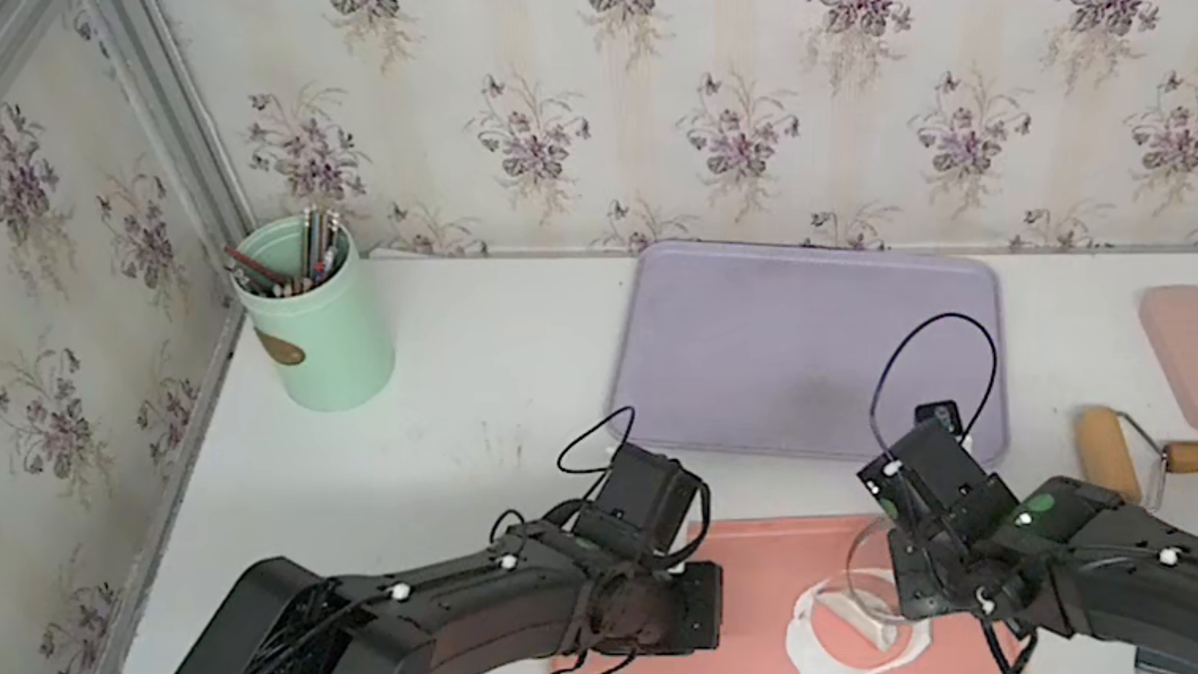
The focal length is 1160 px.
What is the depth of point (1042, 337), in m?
1.155
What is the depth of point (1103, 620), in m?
0.603
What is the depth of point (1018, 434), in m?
1.074
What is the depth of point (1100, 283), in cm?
121.7
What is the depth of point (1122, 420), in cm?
107.1
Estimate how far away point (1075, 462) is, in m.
1.065
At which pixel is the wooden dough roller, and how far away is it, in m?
(1181, 453), 1.040 m
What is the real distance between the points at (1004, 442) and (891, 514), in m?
0.369
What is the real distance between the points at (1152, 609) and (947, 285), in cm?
67.0
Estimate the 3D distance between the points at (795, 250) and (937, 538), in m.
0.592
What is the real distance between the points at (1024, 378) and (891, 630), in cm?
32.3
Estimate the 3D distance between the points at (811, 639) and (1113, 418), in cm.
35.6
